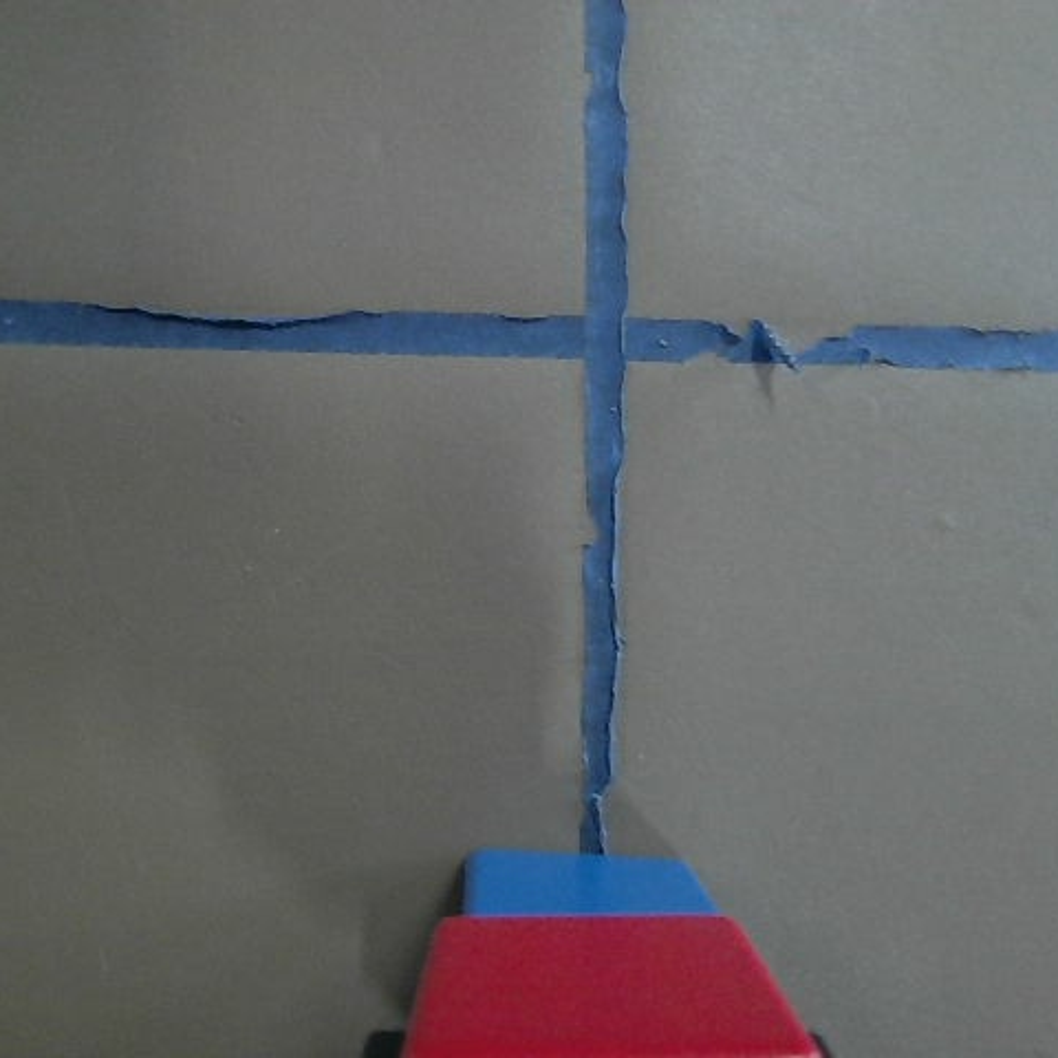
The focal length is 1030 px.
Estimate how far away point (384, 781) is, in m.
0.232
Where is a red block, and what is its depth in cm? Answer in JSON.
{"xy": [671, 986], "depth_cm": 15.6}
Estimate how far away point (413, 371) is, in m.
0.235
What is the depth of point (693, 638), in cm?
23.7
